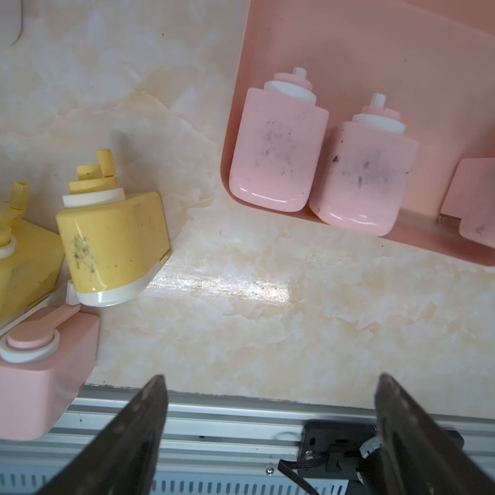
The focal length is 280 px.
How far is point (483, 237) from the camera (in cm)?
21.8
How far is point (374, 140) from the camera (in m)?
0.174
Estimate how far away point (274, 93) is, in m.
0.165
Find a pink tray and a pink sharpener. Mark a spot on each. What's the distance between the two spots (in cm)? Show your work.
Pink tray: at (474, 66), depth ≈ 24.3 cm
Pink sharpener: at (31, 372), depth ≈ 20.0 cm
Gap across the image ≈ 42.2 cm
Depth gap = 24.3 − 20.0 = 4.3 cm
Total distance = √(gap across the image² + depth gap²) = √(42.2² + 4.3²) = 42.4 cm
